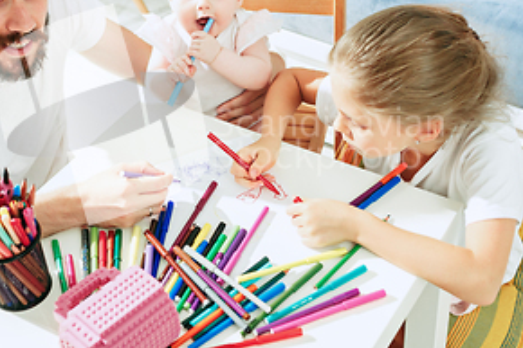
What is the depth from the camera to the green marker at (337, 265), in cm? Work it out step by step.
Opposite edges: (359, 244), (316, 288)
Real size across the view ≈ 8.3 cm
Size in the image = sqrt((359 - 316)^2 + (288 - 244)^2) = 62 px
Focal length ≈ 730 px
Depth = focal length * real size / size in the image = 730 * 8.3 / 62 = 97.7 cm
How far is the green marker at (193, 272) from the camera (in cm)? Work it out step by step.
Opposite edges: (176, 247), (182, 308)
Real size across the view ≈ 8.2 cm
Size in the image = sqrt((182 - 176)^2 + (308 - 247)^2) = 61 px
Depth = focal length * real size / size in the image = 730 * 8.2 / 61 = 98.1 cm
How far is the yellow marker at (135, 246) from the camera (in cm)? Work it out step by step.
Opposite edges: (137, 224), (131, 267)
Real size across the view ≈ 6.2 cm
Size in the image = sqrt((137 - 131)^2 + (267 - 224)^2) = 43 px
Depth = focal length * real size / size in the image = 730 * 6.2 / 43 = 105.3 cm
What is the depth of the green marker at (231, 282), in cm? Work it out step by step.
Opposite edges: (179, 250), (268, 313)
Real size across the view ≈ 13.9 cm
Size in the image = sqrt((268 - 179)^2 + (313 - 250)^2) = 109 px
Depth = focal length * real size / size in the image = 730 * 13.9 / 109 = 93.1 cm
